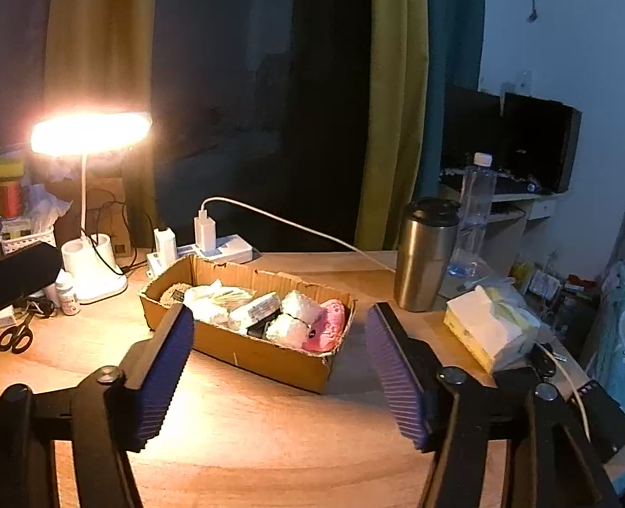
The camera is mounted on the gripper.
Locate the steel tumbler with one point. 425,255
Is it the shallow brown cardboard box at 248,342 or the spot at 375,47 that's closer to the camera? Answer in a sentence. Pretty sure it's the shallow brown cardboard box at 248,342.
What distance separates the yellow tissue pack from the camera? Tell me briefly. 39.1 cm or so.
